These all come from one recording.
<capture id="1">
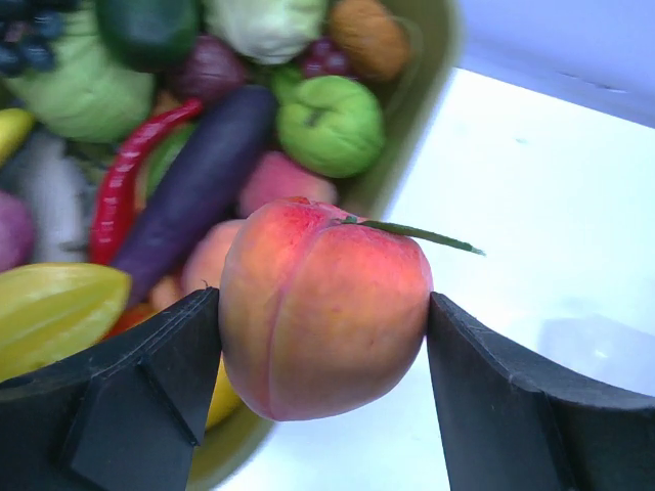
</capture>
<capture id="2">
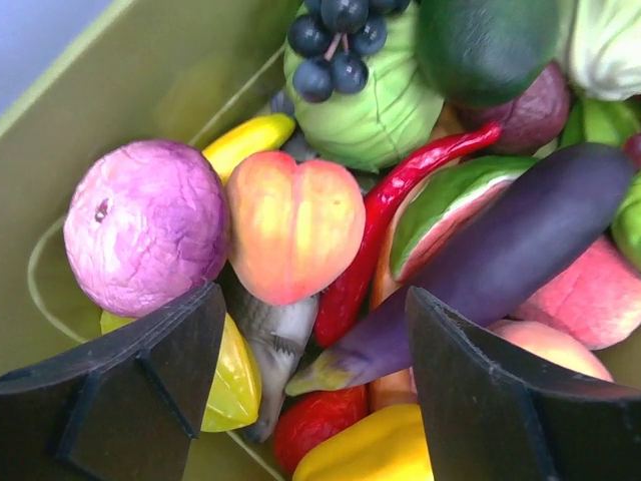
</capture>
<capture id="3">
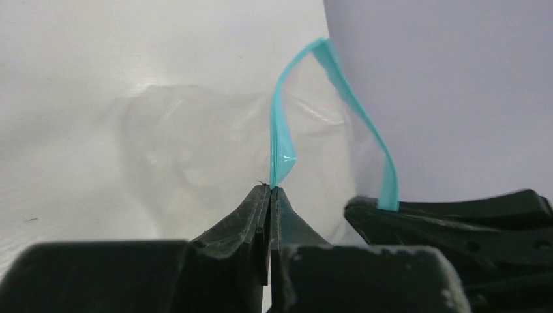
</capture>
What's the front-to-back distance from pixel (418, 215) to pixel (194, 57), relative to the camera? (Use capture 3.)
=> My estimate is 0.160 m.
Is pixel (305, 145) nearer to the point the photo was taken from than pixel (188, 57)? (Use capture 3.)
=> no
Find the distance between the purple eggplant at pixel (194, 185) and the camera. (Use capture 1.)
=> It's 0.274 m away.
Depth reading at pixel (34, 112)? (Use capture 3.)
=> Roughly 0.237 m from the viewpoint.
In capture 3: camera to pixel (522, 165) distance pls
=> The camera is 0.556 m from pixel (522, 165).
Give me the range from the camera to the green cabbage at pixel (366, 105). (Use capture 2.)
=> It's about 0.215 m away.
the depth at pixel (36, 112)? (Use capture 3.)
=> Somewhere near 0.238 m.
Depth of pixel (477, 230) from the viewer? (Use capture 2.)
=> Close to 0.201 m.
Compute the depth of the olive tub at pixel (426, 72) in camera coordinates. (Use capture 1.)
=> It's about 0.311 m away.
